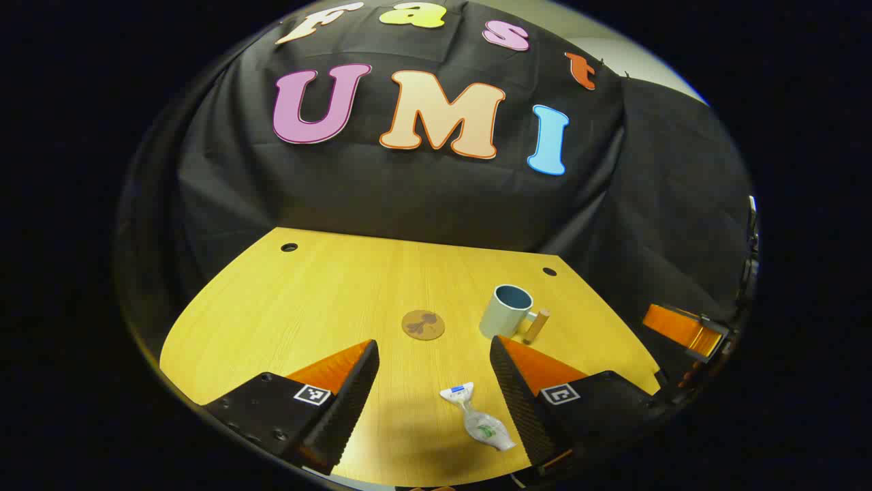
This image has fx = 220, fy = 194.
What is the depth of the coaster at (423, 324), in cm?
41.5
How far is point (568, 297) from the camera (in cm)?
55.6
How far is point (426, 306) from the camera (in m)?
0.442
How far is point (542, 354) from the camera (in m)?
0.106
